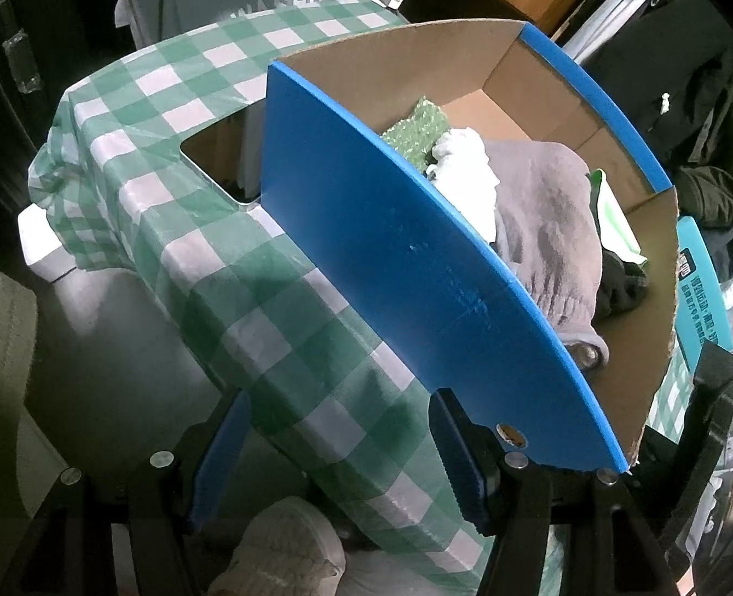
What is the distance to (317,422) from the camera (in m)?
0.160

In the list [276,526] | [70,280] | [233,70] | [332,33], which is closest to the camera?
[233,70]

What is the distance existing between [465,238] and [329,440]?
4.63 inches

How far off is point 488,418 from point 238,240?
0.169 metres

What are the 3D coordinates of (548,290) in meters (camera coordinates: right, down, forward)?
(0.103, -0.005, 0.169)

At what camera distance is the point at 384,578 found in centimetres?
22.6

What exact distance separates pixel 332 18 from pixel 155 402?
0.631 meters

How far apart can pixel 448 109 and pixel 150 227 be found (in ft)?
0.925

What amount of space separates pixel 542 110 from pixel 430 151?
0.593 ft

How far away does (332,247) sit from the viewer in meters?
0.168

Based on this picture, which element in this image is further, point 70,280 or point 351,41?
point 70,280

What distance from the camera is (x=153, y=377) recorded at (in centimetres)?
47.7

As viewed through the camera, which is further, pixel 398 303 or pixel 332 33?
pixel 332 33

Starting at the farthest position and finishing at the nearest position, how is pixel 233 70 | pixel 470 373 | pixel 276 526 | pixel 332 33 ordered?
pixel 332 33, pixel 276 526, pixel 233 70, pixel 470 373

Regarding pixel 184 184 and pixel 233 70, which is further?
pixel 233 70

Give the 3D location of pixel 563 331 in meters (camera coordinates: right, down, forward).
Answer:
(0.102, 0.016, 0.150)

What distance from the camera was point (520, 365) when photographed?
0.386 feet

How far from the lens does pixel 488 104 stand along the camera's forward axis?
1.039 ft

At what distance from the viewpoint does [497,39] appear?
22.7 cm

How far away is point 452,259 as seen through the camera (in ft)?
0.368

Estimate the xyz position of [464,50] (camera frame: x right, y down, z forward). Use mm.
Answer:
(85, -200, 210)

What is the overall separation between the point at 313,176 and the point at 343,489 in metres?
0.161

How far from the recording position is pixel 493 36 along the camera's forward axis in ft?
0.708
